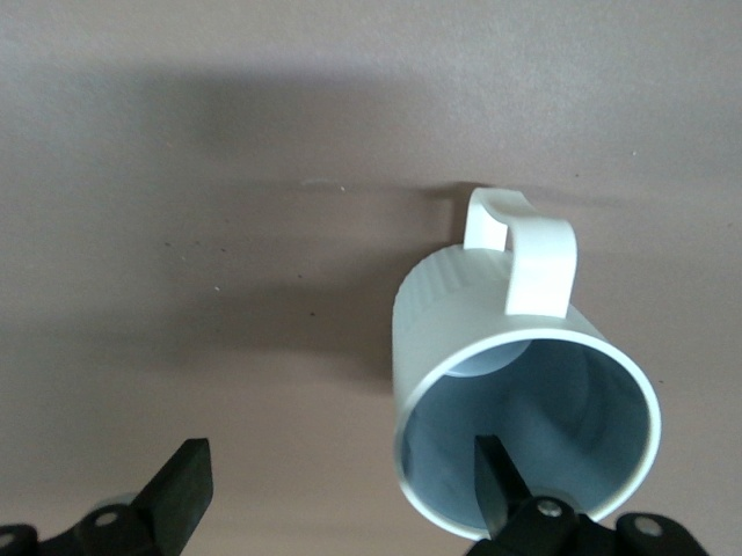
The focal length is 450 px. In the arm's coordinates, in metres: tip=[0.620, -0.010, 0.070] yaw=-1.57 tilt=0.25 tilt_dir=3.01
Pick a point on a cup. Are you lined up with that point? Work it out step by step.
Cup: at (464, 336)
Where the gripper would land: (356, 340)
Error right in the picture ≈ 0.038 m
Error up in the picture ≈ 0.051 m
Picture right, in the arm's axes = (cos(yaw), sin(yaw)) = (cos(-1.57), sin(-1.57)) = (0.001, -1.000)
Picture up, in the arm's axes = (-sin(yaw), cos(yaw)) = (1.000, 0.001)
Move = error right × picture right + error up × picture up = 0.038 × (0.001, -1.000) + 0.051 × (1.000, 0.001) = (0.051, -0.038) m
Target = tip + move = (0.620, -0.010) + (0.051, -0.038) = (0.671, -0.048) m
Distance to move = √(0.051² + (-0.038)²) = 0.064 m
Lined up (within 0.02 m)? 0.064 ≥ 0.02, so no
